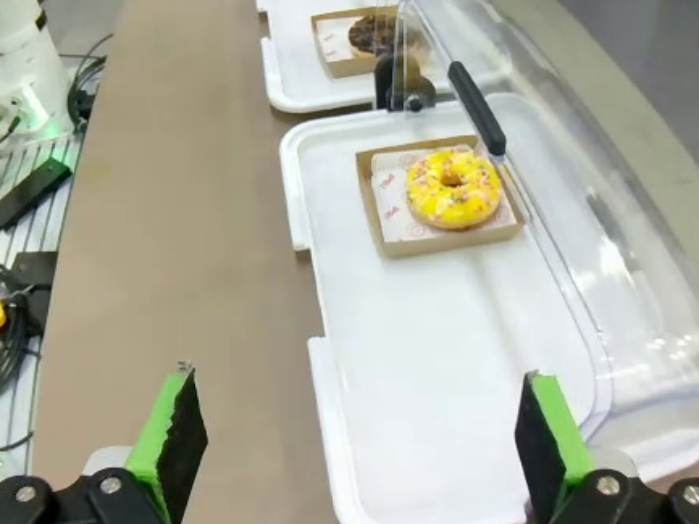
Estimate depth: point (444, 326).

As far as I can tell, point (444, 326) is 49.3 centimetres from the camera.

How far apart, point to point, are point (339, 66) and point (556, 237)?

Point (339, 66) and point (556, 237) sit about 48.2 centimetres from each other.

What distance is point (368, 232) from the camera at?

Measured from the camera, point (368, 232) is 56.3 centimetres away.

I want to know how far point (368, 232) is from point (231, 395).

distance from point (368, 232) to point (231, 395) is roughly 20.3 centimetres

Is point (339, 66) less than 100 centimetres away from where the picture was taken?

Yes.

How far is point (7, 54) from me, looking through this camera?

From the viewpoint of this photo, point (7, 54) is 83.6 centimetres away.

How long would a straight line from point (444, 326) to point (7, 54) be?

Measured point to point, point (444, 326) and point (7, 54) are 84.9 centimetres apart.

